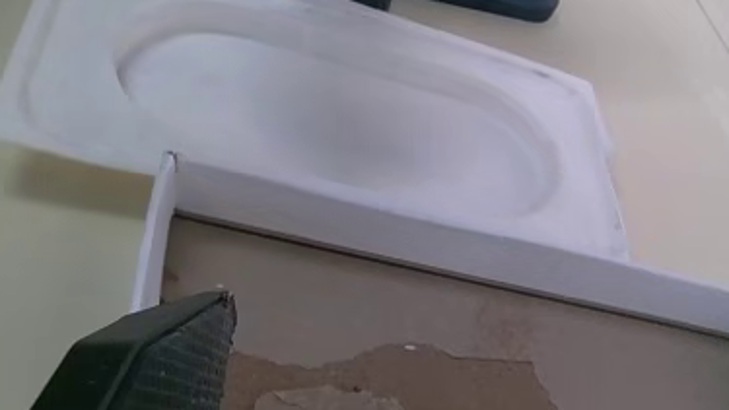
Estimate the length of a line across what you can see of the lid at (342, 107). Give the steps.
Physical size ≈ 18.4 cm
Edge pixels: (26, 24), (609, 178)
Size in the image = √((609 − 26)² + (178 − 24)²) = 603 px
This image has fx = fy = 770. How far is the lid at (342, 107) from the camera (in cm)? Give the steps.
Depth = focal length × physical size / size in the image = 770 × 18.4 / 603 = 23.5 cm
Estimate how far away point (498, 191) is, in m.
0.243
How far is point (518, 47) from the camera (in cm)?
30.4
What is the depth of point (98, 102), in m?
0.196
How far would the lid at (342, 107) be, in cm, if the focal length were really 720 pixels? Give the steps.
Depth = focal length × physical size / size in the image = 720 × 18.4 / 603 = 22.0 cm
